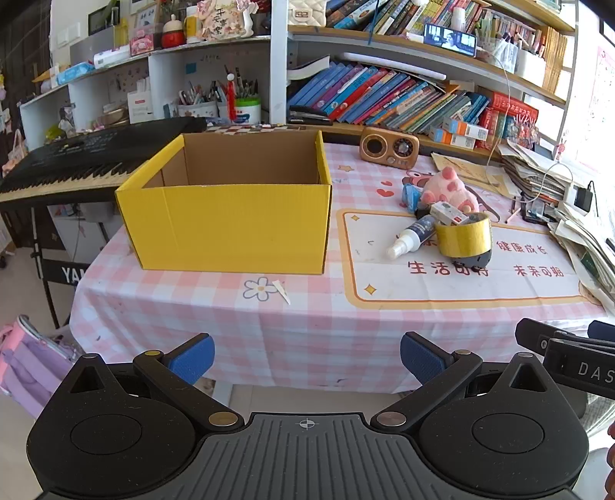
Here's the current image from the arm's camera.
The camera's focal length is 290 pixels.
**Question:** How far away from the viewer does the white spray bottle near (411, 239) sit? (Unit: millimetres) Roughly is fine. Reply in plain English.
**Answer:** The image puts the white spray bottle near (411, 239) at a depth of 364 millimetres.

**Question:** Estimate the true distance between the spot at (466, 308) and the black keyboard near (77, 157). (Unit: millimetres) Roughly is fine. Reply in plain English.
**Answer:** The distance from the spot at (466, 308) to the black keyboard near (77, 157) is 998 millimetres.

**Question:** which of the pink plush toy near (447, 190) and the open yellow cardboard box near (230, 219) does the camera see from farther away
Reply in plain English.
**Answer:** Of the two, the pink plush toy near (447, 190) and the open yellow cardboard box near (230, 219), the farther is the pink plush toy.

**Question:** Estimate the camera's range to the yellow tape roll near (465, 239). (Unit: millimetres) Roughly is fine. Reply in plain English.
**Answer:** The estimated depth of the yellow tape roll near (465, 239) from the camera is 328 millimetres.

